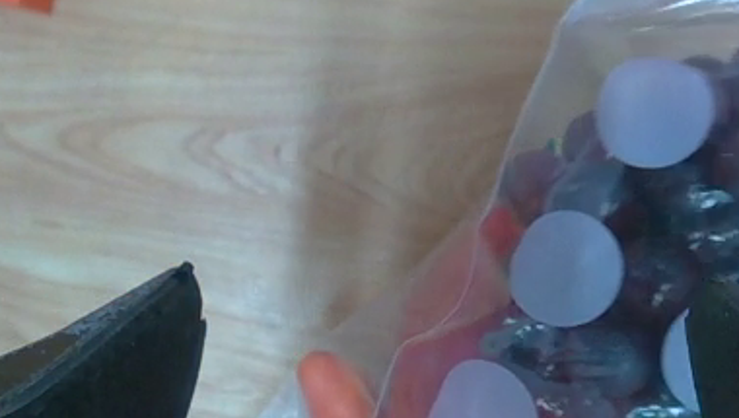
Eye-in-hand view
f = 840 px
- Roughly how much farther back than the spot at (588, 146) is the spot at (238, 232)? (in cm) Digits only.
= 10.4
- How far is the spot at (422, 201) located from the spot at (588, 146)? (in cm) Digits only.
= 10.6
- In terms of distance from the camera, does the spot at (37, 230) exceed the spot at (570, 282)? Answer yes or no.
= yes
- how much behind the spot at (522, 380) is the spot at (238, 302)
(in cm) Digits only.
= 10.7
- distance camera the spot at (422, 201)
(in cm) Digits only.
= 29.6
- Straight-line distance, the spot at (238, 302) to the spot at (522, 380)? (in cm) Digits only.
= 13.4
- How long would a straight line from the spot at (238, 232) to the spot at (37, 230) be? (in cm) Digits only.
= 6.8
